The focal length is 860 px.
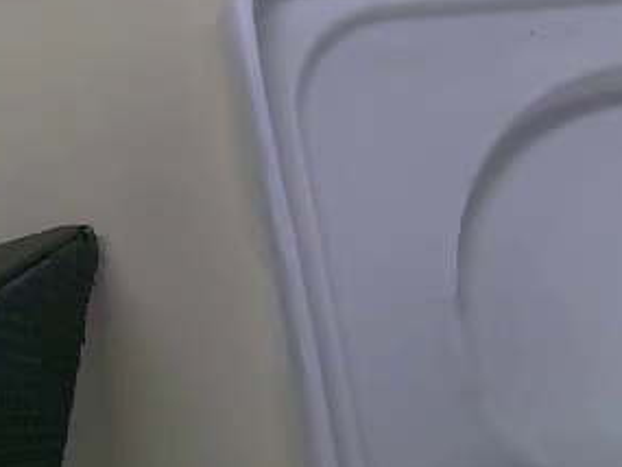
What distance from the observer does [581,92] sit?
0.361 feet

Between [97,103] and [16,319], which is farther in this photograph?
[97,103]

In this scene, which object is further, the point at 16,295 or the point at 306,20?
the point at 306,20

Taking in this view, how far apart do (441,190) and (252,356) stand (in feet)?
0.095

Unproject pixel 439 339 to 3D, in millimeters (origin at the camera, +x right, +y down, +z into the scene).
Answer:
(14, 12, 98)

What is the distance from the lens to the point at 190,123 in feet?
0.339

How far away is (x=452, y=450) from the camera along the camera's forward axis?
0.315ft

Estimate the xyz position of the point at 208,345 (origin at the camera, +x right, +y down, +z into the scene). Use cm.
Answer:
(-1.2, 1.3, 9.9)

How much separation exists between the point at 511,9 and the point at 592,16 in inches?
0.47

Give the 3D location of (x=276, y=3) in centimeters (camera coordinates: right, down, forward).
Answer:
(-0.4, -2.7, 9.9)

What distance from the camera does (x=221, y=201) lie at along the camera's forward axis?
100 millimetres

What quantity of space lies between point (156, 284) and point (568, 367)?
50 millimetres

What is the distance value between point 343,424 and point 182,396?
0.019m

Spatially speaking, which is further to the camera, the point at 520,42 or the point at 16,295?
the point at 520,42

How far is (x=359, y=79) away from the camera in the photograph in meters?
0.100

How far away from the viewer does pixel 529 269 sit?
0.342 feet

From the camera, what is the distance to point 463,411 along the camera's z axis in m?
0.097

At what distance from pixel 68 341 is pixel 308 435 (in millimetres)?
27

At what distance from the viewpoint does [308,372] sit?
3.73 inches

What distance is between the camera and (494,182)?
10.4 cm

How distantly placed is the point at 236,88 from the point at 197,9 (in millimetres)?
14
